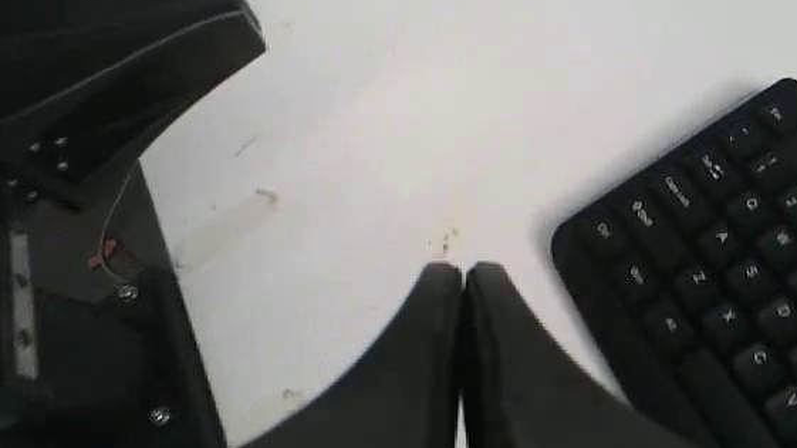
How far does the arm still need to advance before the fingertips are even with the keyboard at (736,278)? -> 0.159 meters.
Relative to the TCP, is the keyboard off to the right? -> Yes.
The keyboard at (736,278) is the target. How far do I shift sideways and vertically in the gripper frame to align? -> Right by 0.120 meters, down by 0.080 meters.
